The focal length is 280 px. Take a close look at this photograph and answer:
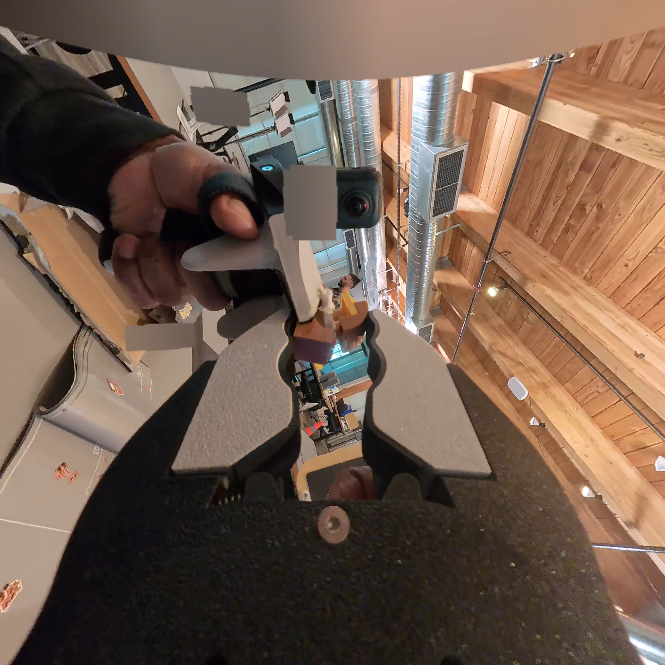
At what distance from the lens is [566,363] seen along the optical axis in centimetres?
298.4

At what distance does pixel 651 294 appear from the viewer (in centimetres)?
201.1

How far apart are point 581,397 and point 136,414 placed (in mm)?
3938

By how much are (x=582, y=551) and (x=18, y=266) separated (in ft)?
1.666

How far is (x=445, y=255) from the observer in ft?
14.789

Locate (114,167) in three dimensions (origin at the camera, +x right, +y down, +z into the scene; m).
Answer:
(-0.135, -0.102, 0.172)

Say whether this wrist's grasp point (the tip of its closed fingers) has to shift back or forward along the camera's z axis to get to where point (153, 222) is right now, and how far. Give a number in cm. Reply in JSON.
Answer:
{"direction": "forward", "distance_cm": 3.0}

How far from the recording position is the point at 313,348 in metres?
0.122

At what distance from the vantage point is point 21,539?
0.786 ft

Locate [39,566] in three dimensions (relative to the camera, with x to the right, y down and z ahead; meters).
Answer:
(-0.257, 0.205, 0.245)

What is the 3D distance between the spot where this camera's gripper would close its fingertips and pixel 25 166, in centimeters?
20.9

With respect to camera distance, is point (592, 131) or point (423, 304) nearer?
point (592, 131)

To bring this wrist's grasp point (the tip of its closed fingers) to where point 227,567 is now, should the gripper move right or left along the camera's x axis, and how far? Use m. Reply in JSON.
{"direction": "left", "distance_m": 0.016}

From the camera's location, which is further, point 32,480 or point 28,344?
point 28,344

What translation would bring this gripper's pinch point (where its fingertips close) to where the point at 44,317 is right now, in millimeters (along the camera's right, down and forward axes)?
(-344, -8, 190)

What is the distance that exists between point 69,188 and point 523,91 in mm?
2867

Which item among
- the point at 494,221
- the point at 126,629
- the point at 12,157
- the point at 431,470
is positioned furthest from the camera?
the point at 494,221

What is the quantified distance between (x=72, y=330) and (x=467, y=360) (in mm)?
5265

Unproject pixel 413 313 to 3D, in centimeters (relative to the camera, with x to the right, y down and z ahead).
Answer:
(134.2, -30.6, 461.1)

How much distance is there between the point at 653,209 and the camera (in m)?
1.824

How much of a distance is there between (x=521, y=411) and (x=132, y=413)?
4956 mm

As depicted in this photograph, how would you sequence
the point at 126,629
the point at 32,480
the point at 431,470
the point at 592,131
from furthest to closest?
the point at 592,131, the point at 32,480, the point at 431,470, the point at 126,629

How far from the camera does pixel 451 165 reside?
2.549m

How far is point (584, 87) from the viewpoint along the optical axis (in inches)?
71.96

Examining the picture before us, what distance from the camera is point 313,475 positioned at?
590mm

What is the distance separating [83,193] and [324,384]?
4405 mm

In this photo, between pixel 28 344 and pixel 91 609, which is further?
pixel 28 344
